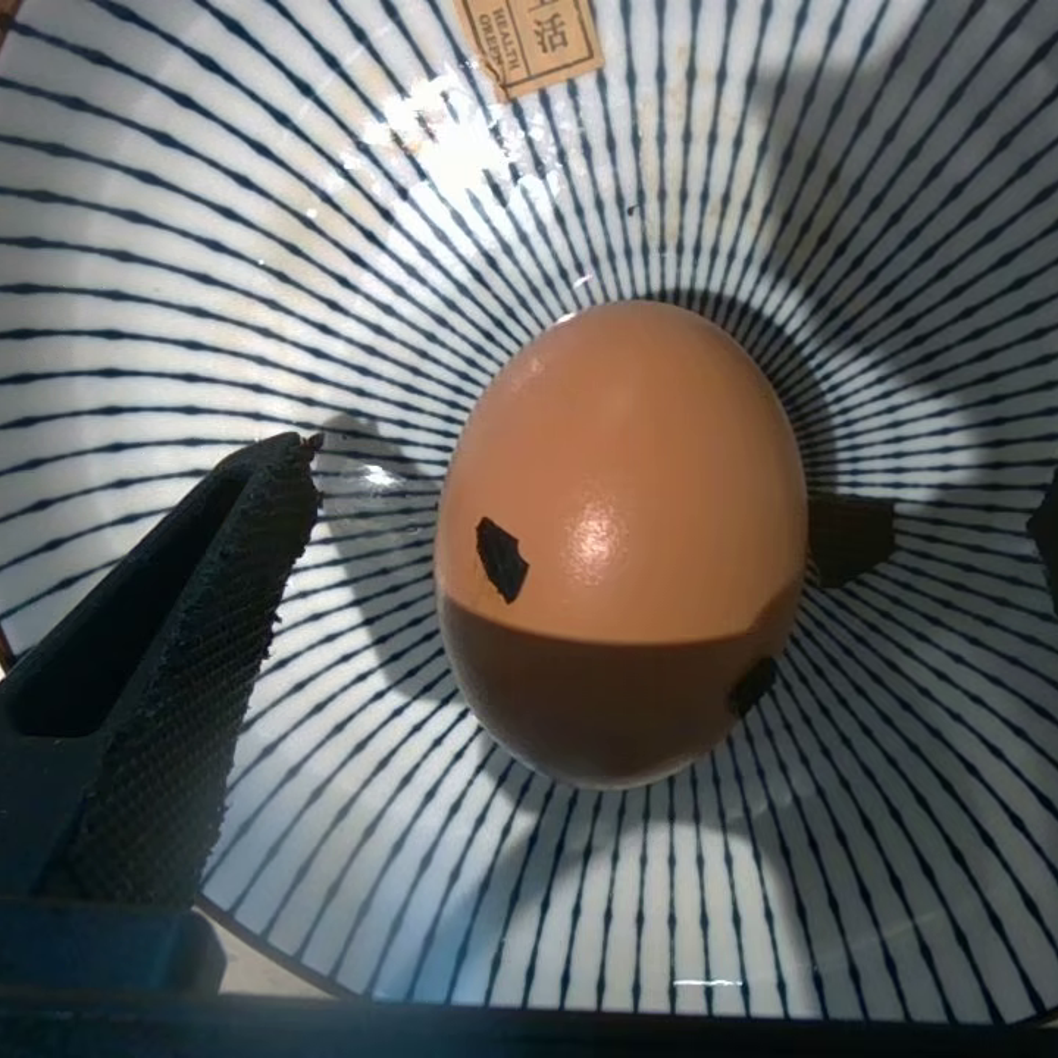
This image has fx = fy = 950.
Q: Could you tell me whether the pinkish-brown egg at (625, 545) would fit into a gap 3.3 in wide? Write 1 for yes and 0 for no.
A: 1
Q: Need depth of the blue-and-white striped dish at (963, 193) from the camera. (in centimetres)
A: 11.3 cm
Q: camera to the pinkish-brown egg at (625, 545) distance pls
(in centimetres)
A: 8.9 cm
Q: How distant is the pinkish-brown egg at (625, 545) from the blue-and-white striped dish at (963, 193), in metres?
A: 0.064 m
